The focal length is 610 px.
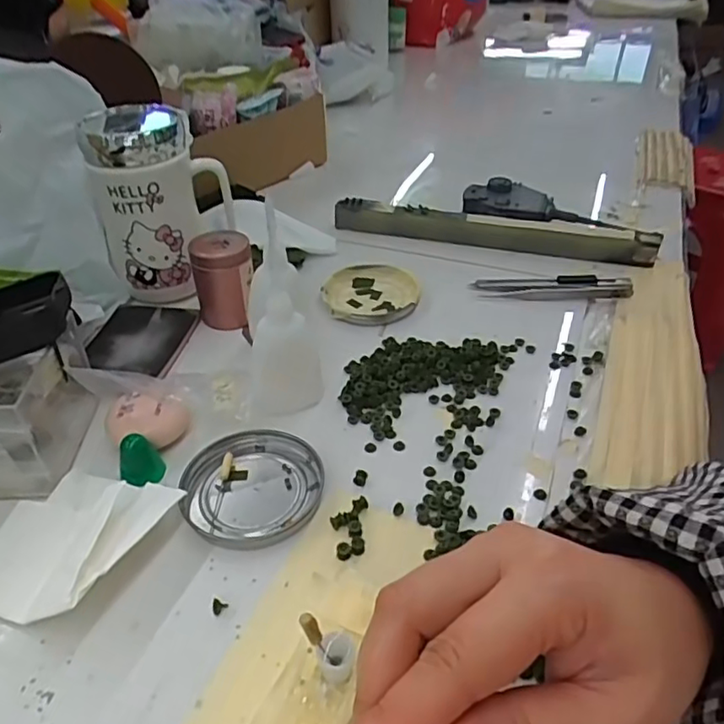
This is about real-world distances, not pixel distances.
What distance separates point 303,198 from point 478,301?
312mm

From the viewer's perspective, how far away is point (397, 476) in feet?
1.168

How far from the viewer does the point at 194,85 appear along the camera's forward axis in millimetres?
608

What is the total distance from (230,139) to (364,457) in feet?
1.425

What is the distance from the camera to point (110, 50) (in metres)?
0.537

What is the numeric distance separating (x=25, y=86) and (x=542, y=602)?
0.470 meters

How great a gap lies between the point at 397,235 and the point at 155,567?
39.5 cm

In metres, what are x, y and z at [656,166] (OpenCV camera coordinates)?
(0.353, -0.234, 0.728)

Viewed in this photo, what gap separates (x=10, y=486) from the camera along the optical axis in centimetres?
33.6

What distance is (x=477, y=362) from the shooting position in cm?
42.9

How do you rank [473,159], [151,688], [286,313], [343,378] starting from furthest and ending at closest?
[473,159]
[343,378]
[286,313]
[151,688]

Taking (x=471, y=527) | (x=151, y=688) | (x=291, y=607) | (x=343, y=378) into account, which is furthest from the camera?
(x=343, y=378)

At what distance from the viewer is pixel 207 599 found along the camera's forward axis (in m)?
0.295

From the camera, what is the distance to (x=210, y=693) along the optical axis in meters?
0.261

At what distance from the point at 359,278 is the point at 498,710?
1.297 ft

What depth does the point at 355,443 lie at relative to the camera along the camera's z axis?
378 millimetres

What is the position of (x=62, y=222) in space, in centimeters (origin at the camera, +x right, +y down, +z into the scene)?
(-24.2, -11.3, 49.1)

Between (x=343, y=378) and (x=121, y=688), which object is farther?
(x=343, y=378)

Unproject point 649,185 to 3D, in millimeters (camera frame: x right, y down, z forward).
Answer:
(327, -201, 692)

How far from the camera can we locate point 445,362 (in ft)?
1.408

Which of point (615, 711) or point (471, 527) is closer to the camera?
point (615, 711)

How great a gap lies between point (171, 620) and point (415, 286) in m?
0.324

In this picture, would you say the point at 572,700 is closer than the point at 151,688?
Yes
